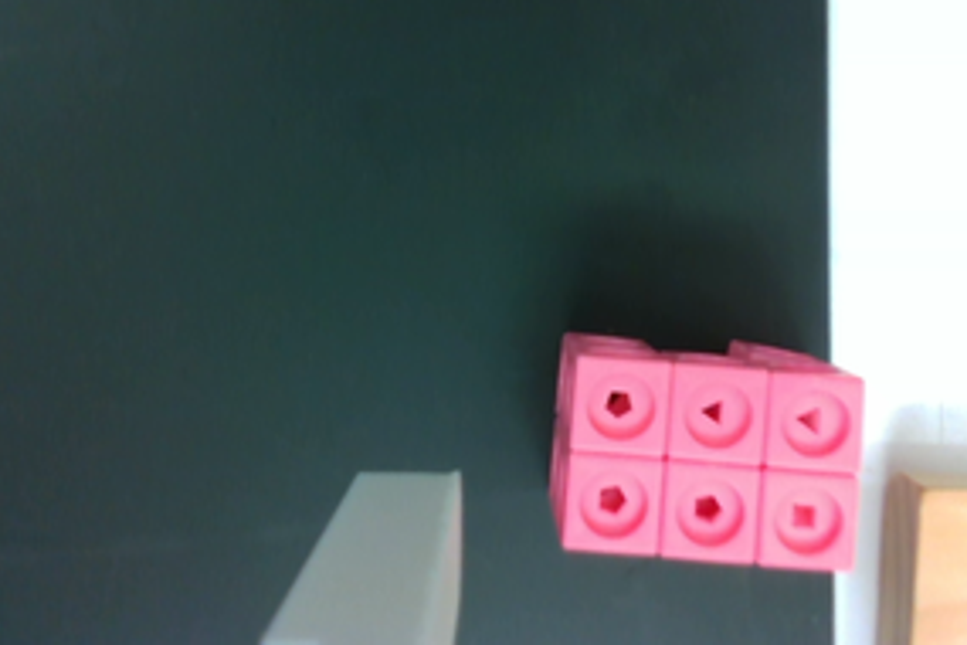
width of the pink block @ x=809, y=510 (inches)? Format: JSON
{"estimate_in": 0.7}
